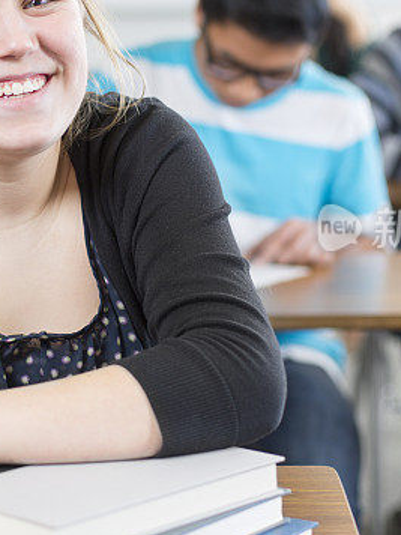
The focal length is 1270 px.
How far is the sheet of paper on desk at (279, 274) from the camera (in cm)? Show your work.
Edge pixels: (249, 273), (310, 271)
Real size ≈ 10.0 cm
Size in the image = √((310 − 249)² + (273 − 271)²) = 61 px
Depth = focal length × real size ÷ size in the image = 1270 × 10.0 ÷ 61 = 208.2 cm
